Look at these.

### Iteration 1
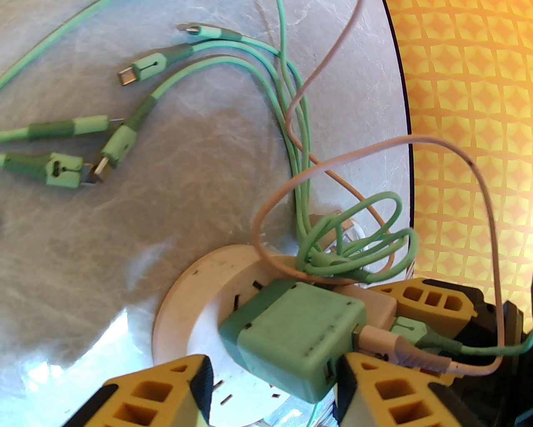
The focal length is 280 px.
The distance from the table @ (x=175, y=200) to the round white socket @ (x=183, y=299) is 4.2cm.
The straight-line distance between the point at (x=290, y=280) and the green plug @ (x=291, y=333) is 3.0cm.
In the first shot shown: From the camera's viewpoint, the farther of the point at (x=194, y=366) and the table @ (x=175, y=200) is the table @ (x=175, y=200).
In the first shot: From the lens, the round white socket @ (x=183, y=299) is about 10.6cm away.

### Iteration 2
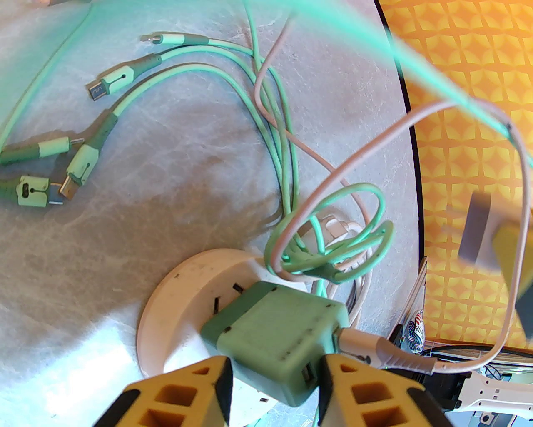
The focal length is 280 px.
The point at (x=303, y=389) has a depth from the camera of 8.0cm.
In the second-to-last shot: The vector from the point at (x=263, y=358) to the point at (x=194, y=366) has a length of 2.2cm.

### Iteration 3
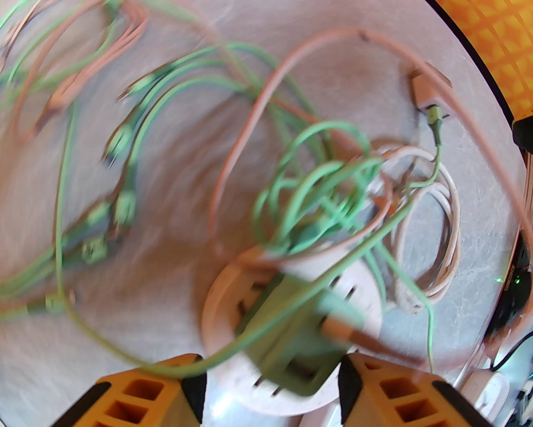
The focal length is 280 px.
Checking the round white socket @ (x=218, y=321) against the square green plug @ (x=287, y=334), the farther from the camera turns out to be the round white socket.
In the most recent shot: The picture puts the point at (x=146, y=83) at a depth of 13.9cm.
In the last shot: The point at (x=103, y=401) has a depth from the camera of 5.1cm.

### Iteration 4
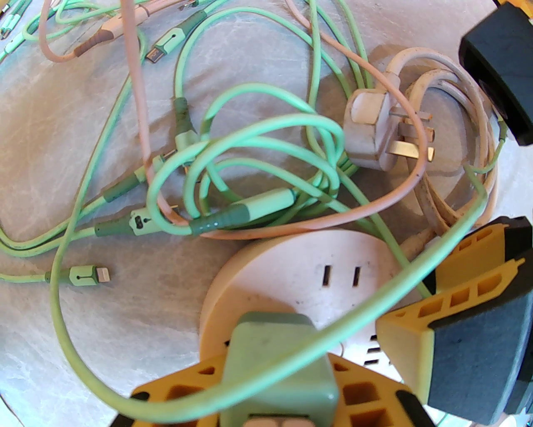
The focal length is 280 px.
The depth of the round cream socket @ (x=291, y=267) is 9.5cm.
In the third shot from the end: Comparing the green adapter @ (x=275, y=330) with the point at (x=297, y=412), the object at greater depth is the point at (x=297, y=412).
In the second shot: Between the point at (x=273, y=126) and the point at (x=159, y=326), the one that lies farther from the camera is the point at (x=273, y=126).

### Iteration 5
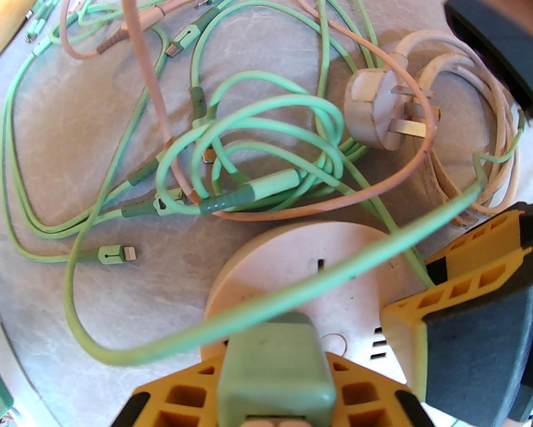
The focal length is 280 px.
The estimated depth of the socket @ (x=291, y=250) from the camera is 9.7cm.
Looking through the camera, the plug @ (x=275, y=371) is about 5.5cm away.
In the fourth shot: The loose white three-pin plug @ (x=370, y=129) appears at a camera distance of 9.1cm.

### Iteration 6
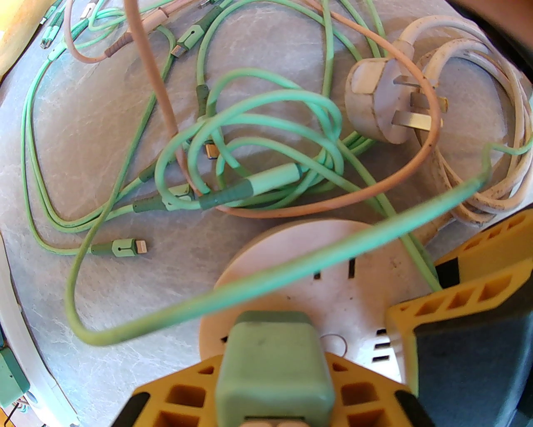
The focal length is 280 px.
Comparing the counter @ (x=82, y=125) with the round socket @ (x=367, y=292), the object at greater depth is the counter.
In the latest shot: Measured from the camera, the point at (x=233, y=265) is 9.9cm away.
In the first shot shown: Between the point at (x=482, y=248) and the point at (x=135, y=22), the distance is 66.9cm.
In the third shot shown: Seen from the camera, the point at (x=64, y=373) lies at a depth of 11.6cm.
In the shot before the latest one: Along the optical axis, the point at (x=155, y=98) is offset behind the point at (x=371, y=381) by 5.6cm.
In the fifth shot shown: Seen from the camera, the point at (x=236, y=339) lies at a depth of 7.0cm.
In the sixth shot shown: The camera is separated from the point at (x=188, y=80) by 12.4cm.
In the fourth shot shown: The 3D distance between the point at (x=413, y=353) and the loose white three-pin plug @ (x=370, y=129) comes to 7.8cm.
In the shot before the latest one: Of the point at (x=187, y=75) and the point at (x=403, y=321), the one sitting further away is the point at (x=187, y=75).
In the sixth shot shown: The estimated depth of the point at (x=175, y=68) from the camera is 12.4cm.
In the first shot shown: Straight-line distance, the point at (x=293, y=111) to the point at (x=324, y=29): 10.0cm.
